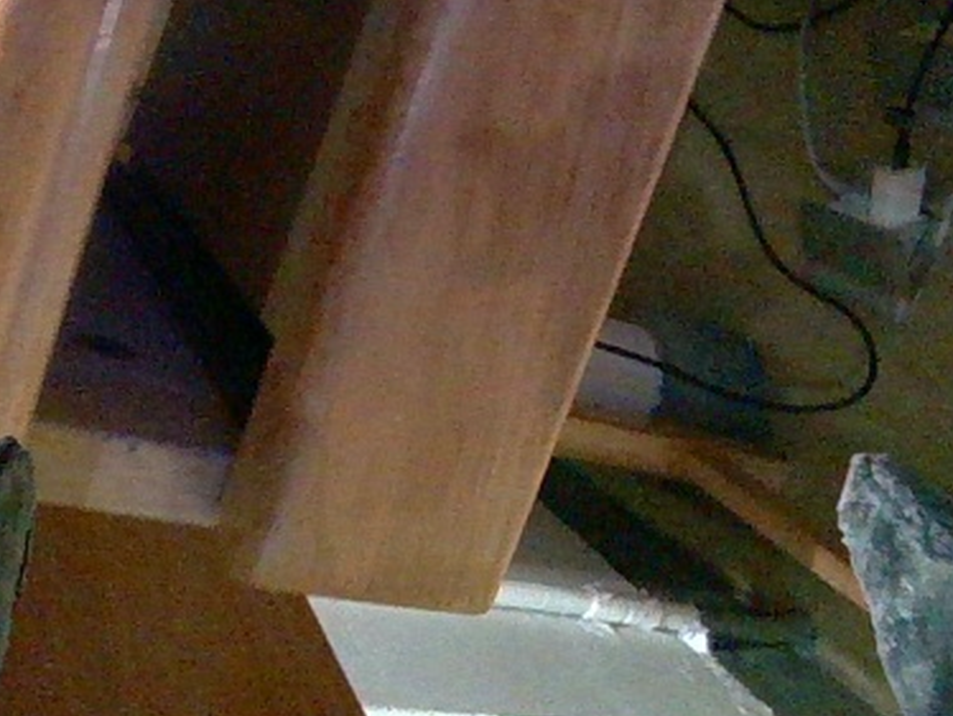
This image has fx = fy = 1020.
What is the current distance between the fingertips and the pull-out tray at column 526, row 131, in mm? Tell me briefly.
58 millimetres in a straight line.

